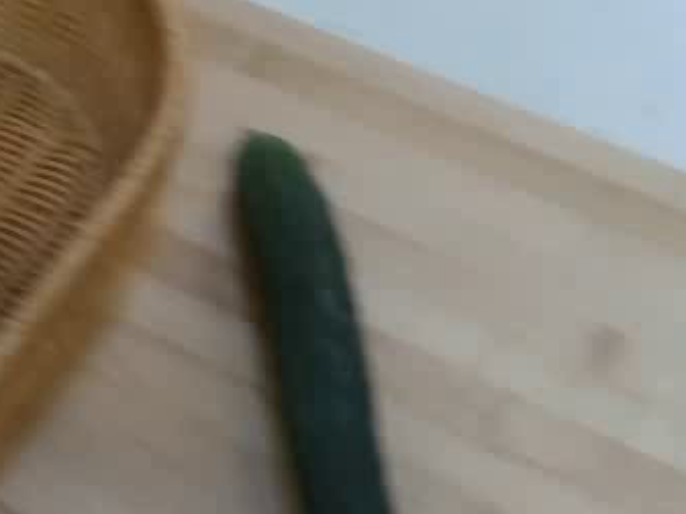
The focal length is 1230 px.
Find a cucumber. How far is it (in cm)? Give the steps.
Location: (292, 245)
Edges: (293, 462), (378, 448)
Span in pixels = sqrt((378 - 293)^2 + (462 - 448)^2) = 86 px
Real span: about 3.1 cm
Depth = focal length * real span / span in pixels = 1230 * 3.1 / 86 = 44.3 cm
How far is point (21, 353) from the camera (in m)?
0.430
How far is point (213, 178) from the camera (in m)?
0.547
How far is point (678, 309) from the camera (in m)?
0.500
